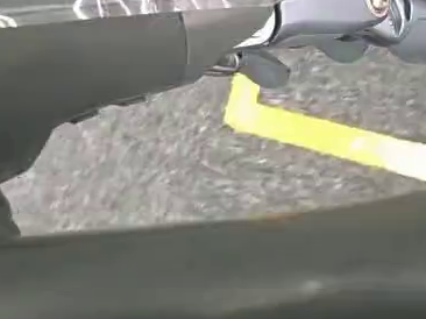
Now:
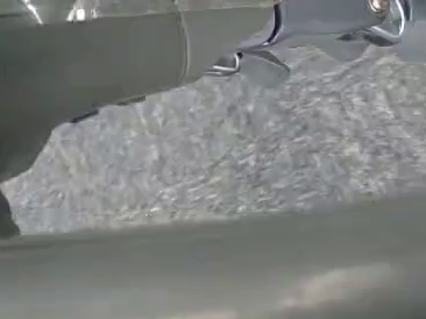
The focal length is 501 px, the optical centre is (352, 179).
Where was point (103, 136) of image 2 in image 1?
[76, 216]
